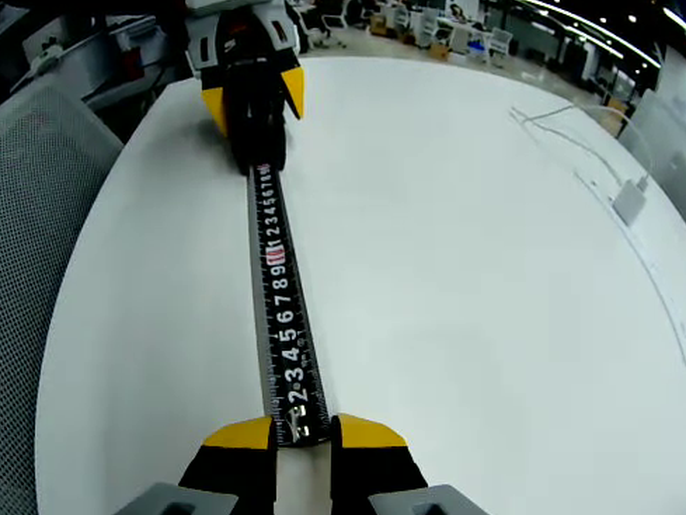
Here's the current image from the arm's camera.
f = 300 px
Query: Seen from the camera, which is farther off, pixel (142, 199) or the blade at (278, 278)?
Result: As for pixel (142, 199) and the blade at (278, 278), the farther away is pixel (142, 199).
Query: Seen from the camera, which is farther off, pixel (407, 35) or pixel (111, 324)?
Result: As for pixel (407, 35) and pixel (111, 324), the farther away is pixel (407, 35).
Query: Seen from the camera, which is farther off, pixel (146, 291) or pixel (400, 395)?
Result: As for pixel (146, 291) and pixel (400, 395), the farther away is pixel (146, 291).
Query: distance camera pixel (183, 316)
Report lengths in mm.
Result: Pixel (183, 316) is at a depth of 147mm.
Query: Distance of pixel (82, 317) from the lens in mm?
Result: Along the camera's viewing axis, pixel (82, 317) is 135mm out.
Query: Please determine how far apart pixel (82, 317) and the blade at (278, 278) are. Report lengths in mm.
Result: From pixel (82, 317) to the blade at (278, 278) it is 138mm.
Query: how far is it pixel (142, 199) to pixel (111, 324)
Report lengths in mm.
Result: In the real scene, pixel (142, 199) and pixel (111, 324) are separated by 120mm, point to point.
